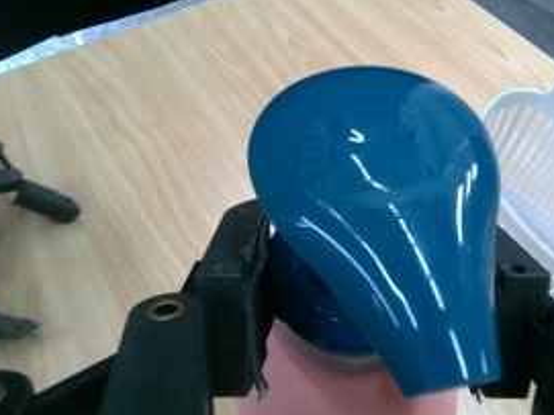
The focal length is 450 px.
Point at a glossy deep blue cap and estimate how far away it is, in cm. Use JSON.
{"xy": [375, 172], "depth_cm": 6.4}
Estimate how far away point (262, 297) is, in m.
0.08
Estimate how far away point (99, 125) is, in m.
0.38
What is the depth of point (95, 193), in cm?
34.4
